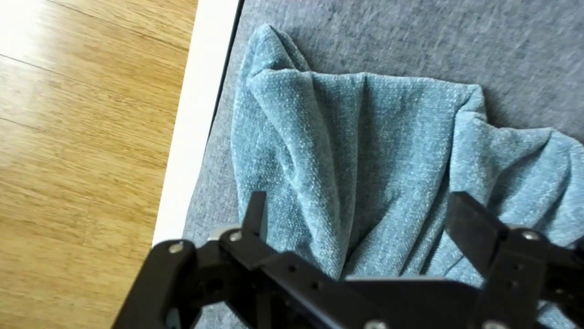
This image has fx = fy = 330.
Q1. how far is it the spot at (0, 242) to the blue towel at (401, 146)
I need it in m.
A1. 1.024 metres

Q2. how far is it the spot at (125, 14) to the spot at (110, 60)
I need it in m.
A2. 0.101 metres

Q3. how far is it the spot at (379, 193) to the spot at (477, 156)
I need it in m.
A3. 0.088 metres

